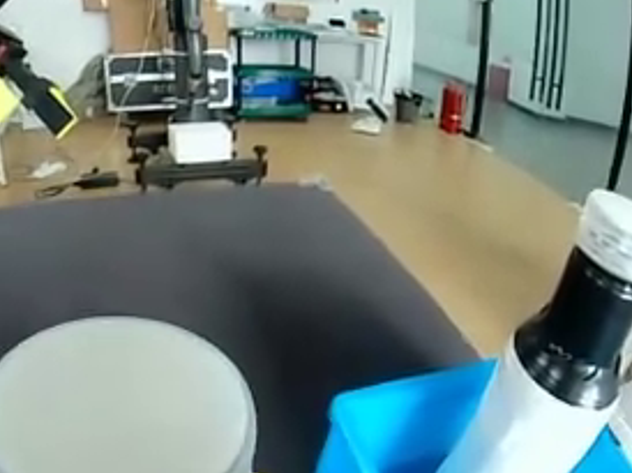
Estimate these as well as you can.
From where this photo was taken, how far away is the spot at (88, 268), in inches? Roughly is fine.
17 in
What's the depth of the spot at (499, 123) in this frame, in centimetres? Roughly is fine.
393 cm
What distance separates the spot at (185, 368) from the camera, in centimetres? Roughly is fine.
8 cm
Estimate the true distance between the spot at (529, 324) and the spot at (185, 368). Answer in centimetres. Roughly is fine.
18 cm
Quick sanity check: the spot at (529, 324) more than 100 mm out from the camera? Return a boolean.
true
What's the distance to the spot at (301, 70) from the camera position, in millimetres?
4045 mm
